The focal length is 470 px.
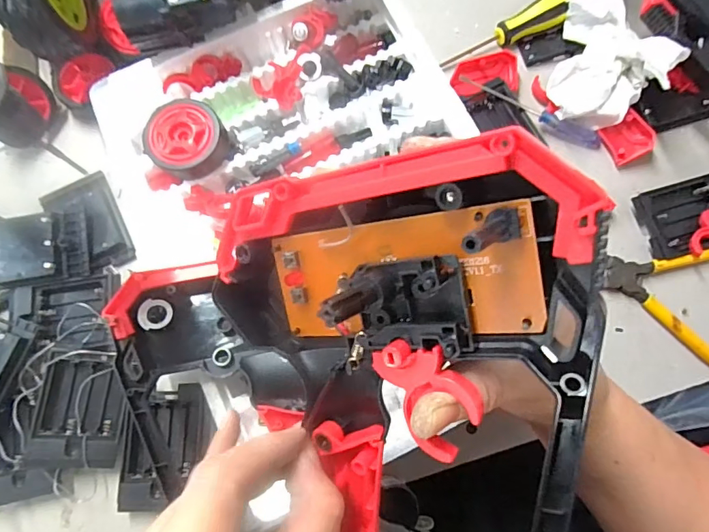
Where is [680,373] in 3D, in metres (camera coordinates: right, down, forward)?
(0.237, 0.078, 0.330)

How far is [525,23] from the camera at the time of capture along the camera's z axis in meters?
0.384

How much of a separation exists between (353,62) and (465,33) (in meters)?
0.109

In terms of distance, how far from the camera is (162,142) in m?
0.348

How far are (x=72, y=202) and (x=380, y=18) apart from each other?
28.7 cm

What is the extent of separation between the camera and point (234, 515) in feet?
0.484

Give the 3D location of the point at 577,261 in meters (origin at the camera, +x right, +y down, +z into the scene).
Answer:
(0.060, -0.001, 0.123)

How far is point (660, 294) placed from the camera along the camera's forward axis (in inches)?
13.62

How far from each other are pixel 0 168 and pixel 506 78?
434mm

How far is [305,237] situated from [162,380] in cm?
23.9

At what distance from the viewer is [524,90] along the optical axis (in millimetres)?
388

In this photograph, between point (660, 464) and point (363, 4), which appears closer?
point (660, 464)

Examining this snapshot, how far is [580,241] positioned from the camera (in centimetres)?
12.1

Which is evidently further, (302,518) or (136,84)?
(136,84)

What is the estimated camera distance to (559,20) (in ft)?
1.271

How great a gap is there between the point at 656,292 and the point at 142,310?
0.368 m

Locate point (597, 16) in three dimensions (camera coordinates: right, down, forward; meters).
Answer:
(0.200, -0.205, 0.370)

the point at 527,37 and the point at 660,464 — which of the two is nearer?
the point at 660,464

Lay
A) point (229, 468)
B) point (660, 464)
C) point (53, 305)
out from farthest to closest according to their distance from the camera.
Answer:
point (53, 305)
point (660, 464)
point (229, 468)

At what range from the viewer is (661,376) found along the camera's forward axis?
0.332 m

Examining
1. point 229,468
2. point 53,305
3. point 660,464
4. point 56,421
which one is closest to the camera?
point 229,468

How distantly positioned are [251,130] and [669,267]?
33.5cm

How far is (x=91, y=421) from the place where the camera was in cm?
34.7
